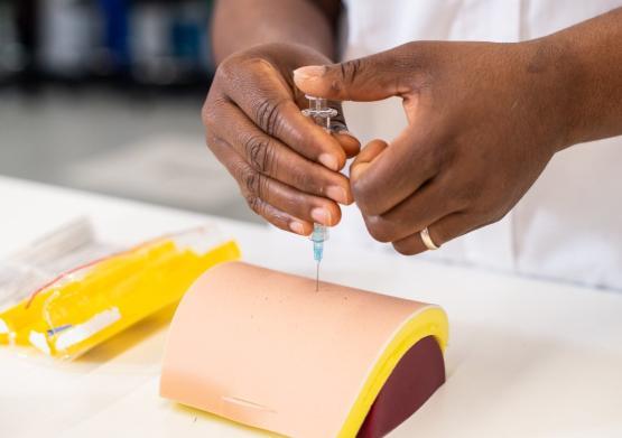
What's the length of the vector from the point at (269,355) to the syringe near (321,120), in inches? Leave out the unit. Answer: 6.0
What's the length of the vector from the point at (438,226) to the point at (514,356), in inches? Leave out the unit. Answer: 5.2
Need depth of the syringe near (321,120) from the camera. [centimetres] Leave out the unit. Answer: 80.6
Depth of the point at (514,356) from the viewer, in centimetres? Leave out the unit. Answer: 85.7
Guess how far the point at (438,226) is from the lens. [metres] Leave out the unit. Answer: 0.778
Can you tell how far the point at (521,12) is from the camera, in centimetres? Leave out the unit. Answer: 96.3
